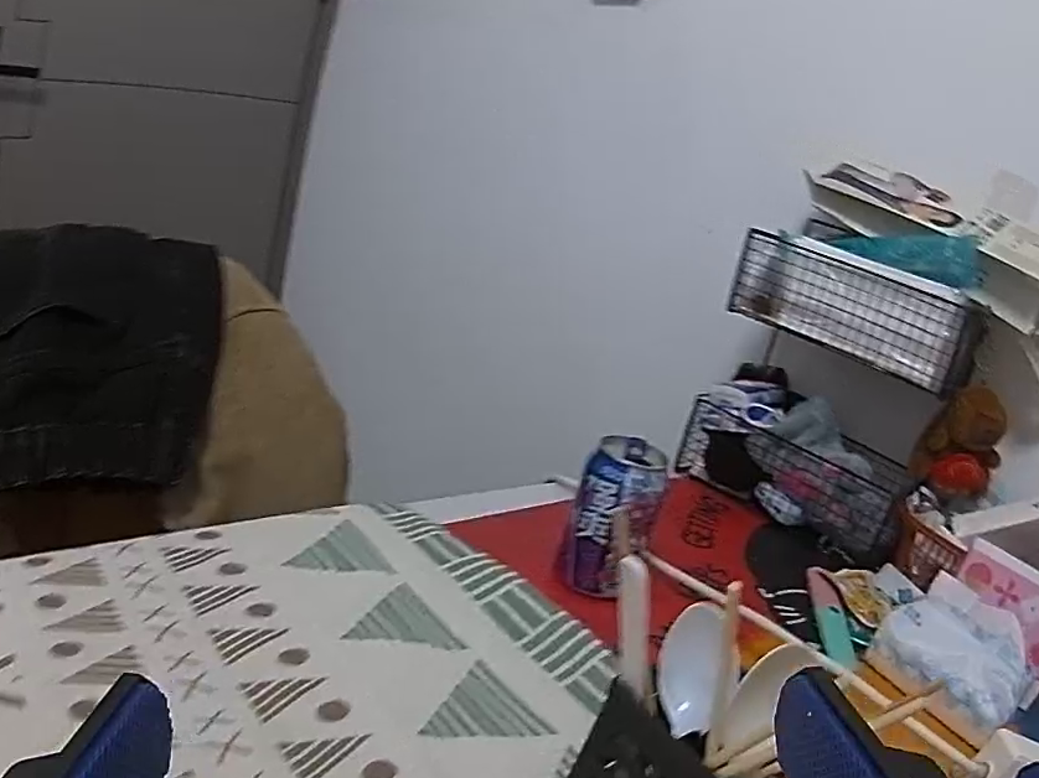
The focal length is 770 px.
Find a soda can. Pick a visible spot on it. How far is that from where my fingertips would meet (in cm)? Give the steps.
Where the fingertips would meet: at (467, 664), depth ≈ 13.1 cm
Soda can: at (625, 473), depth ≈ 52.8 cm
Ahead = object depth − fingertip depth = 52.8 − 13.1 = 39.7 cm
Right of the fingertips ≈ 11.0 cm
Down from the fingertips ≈ -2.9 cm
Straight-line distance = √(ahead² + right² + down²) = √(39.7² + 11.0² + (-2.9)²) = 41.3 cm
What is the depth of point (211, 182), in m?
1.57
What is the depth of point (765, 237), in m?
0.73
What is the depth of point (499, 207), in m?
1.24
